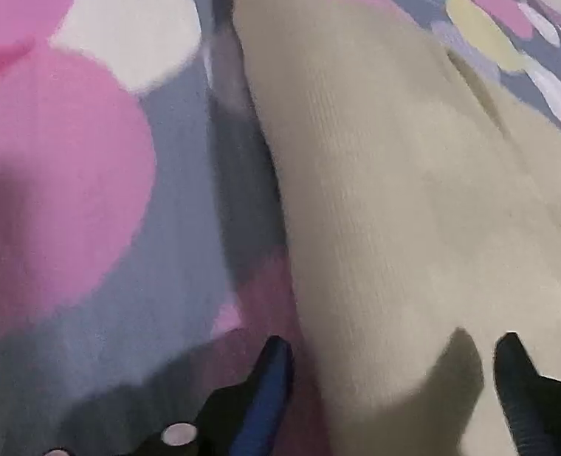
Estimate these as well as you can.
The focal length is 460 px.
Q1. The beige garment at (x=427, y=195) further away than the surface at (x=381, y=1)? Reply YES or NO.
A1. NO.

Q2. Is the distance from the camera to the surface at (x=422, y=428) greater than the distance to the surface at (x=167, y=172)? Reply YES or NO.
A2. NO.

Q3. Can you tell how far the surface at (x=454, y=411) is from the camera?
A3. Approx. 11.2 centimetres.

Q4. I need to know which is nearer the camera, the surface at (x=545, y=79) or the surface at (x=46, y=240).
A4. The surface at (x=46, y=240).

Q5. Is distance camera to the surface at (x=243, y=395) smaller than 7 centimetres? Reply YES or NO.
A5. NO.

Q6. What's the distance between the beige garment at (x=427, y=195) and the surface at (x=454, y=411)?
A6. Approx. 7.4 centimetres.

